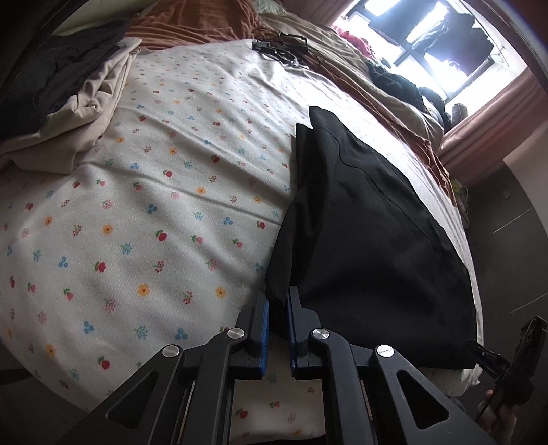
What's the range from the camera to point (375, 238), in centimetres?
19.4 cm
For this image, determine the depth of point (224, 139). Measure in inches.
7.0 in
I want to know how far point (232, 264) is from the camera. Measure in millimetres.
134 mm
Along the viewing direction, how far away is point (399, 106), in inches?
29.3 in
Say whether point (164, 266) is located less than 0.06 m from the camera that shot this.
No
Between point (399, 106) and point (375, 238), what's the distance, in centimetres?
98.3 cm
